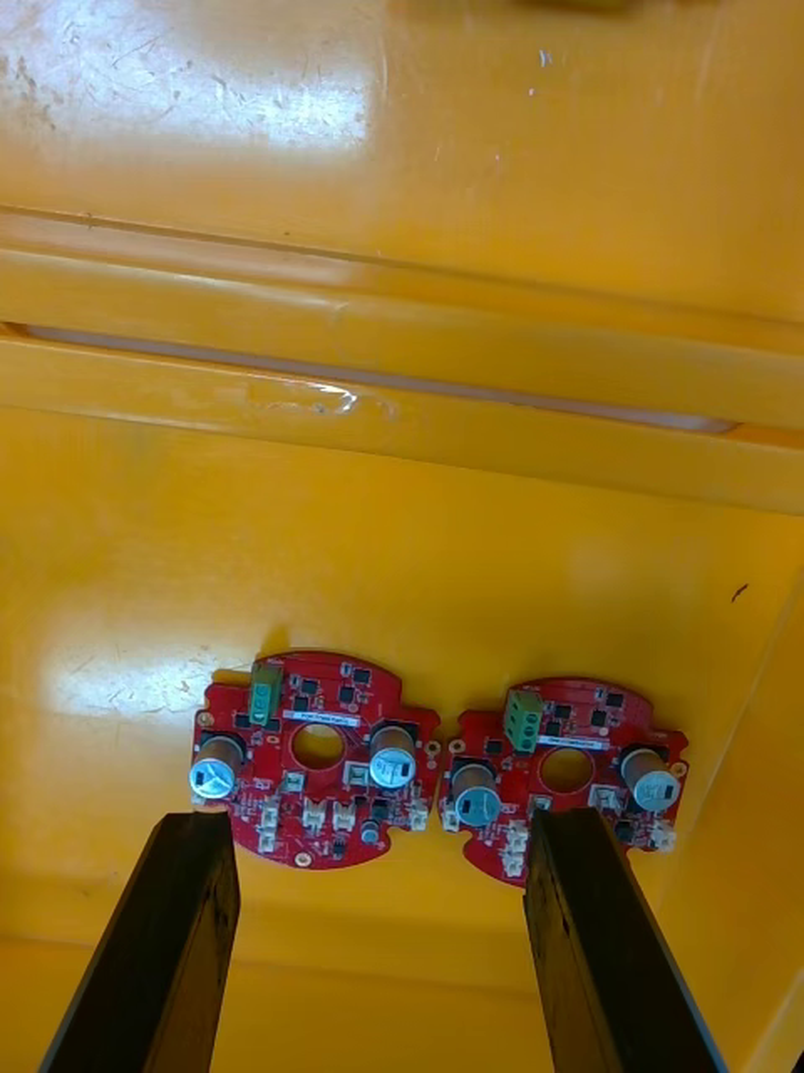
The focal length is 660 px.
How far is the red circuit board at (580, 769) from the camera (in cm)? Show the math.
Real span ≈ 9.5 cm
Opposite edges: (439, 806), (686, 742)
Span in the image = √((686 − 439)² + (806 − 742)²) = 255 px
Depth = focal length × real span ÷ span in the image = 660 × 9.5 ÷ 255 = 24.6 cm
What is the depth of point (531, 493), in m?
0.211
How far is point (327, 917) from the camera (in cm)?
28.9
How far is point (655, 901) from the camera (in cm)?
27.7
